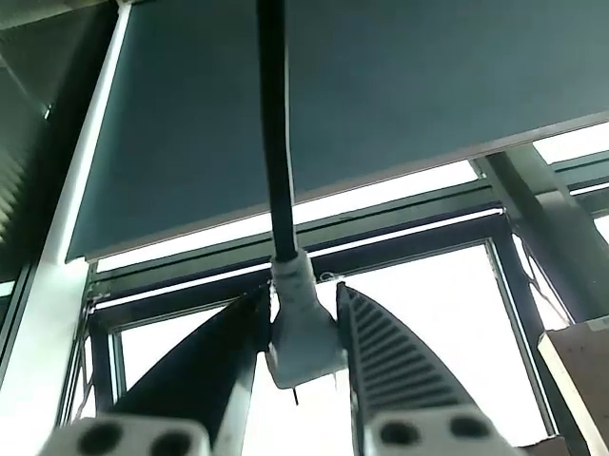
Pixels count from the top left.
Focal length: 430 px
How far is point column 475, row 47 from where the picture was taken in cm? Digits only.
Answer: 84.0
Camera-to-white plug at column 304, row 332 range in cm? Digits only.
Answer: 12.6
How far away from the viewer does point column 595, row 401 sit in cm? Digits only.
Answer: 51.3
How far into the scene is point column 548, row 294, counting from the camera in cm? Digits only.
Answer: 74.3
